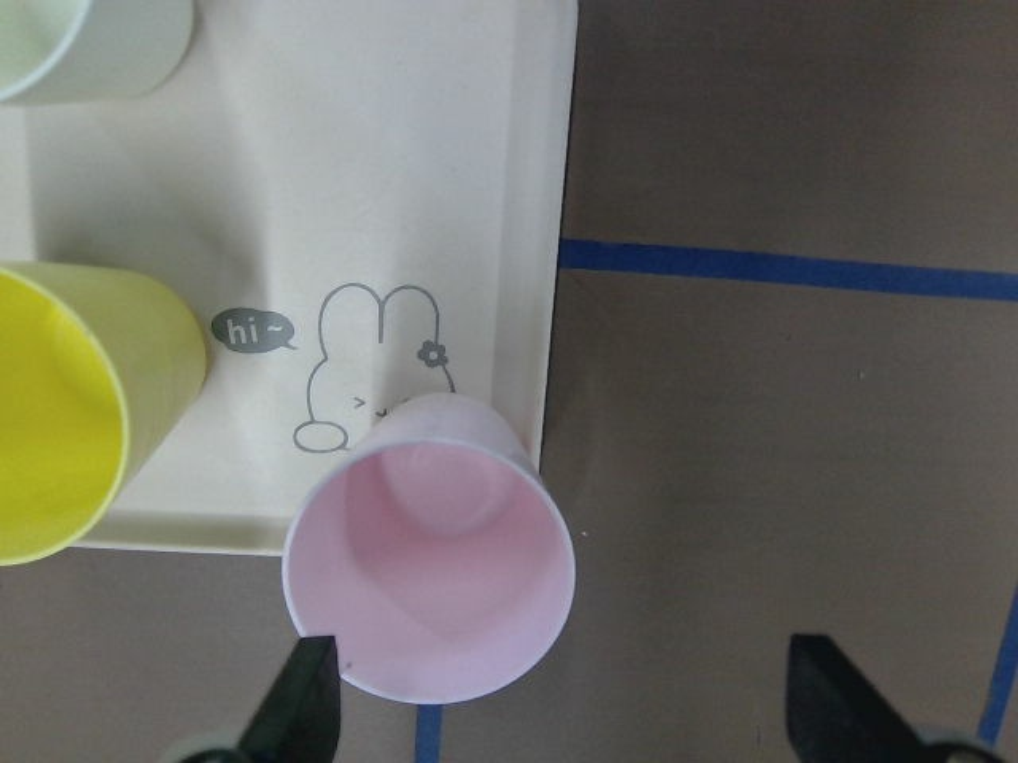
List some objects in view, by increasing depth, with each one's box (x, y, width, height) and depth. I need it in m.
- white tray: [0, 0, 576, 555], 0.249 m
- yellow cup: [0, 262, 207, 302], 0.253 m
- pink cup: [283, 393, 293, 311], 0.266 m

